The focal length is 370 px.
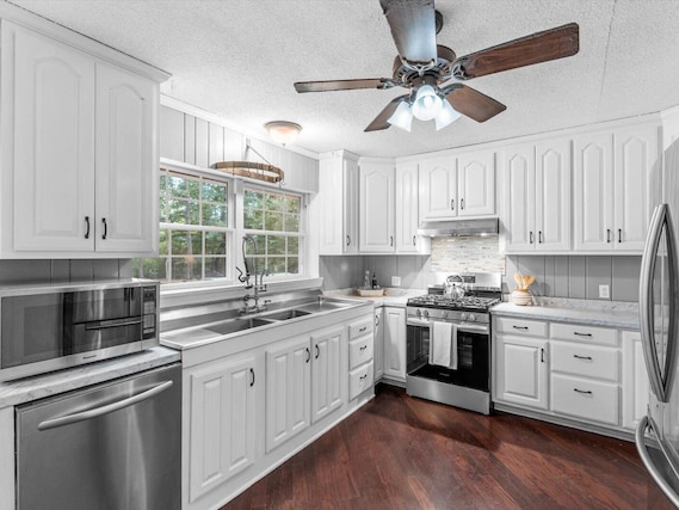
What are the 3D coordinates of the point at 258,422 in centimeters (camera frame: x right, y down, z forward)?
(-51, 105, 234)

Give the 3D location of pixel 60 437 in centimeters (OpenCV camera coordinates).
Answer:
(-110, 72, 147)

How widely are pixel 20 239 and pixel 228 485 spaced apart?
66.2 inches

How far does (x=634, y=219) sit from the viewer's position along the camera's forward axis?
293cm

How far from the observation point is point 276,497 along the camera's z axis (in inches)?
85.5

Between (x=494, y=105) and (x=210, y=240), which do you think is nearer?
(x=494, y=105)

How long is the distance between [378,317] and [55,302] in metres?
2.75

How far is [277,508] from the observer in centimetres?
208

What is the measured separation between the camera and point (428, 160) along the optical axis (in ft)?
12.9

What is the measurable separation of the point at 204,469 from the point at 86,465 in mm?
634

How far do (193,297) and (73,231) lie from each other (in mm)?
955

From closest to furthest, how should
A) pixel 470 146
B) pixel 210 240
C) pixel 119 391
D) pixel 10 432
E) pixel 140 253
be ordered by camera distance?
pixel 10 432 < pixel 119 391 < pixel 140 253 < pixel 210 240 < pixel 470 146

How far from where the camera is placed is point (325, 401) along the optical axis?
291 centimetres

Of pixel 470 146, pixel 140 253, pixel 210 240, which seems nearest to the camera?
pixel 140 253

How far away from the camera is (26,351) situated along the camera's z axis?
149cm

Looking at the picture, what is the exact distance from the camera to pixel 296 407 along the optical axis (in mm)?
2632

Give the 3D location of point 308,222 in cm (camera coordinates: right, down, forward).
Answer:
(-34, -35, 405)

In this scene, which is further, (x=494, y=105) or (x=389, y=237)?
(x=389, y=237)

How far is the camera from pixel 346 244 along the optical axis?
3.95 meters

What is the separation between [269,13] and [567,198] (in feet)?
9.24

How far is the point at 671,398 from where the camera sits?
3.76ft

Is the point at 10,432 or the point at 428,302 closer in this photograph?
the point at 10,432

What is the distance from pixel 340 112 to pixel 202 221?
4.47 feet
